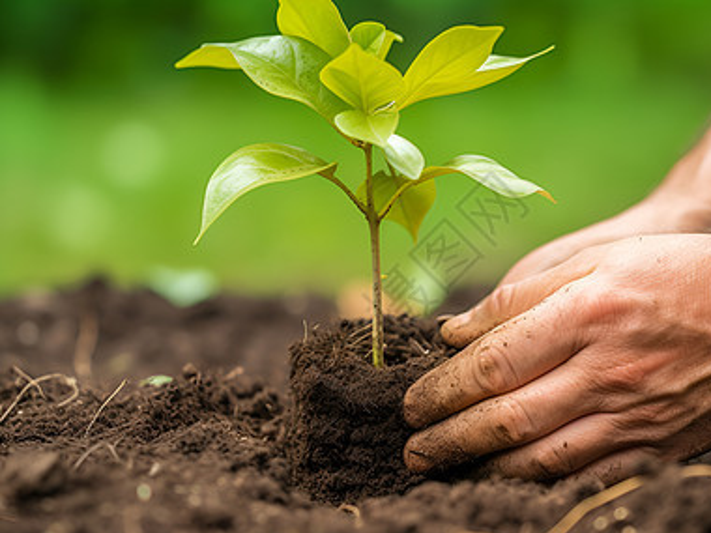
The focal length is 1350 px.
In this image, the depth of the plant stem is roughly 54.9 cm.
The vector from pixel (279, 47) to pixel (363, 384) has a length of 13.7 cm.
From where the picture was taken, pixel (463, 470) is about 55.5 cm away.
